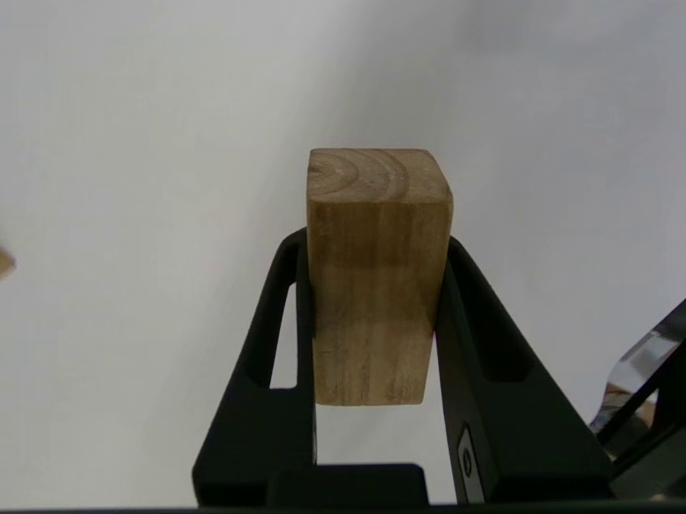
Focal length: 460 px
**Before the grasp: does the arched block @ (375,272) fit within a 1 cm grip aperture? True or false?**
False.

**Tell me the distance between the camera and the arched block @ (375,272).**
10 cm.

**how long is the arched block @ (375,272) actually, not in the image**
7 cm.

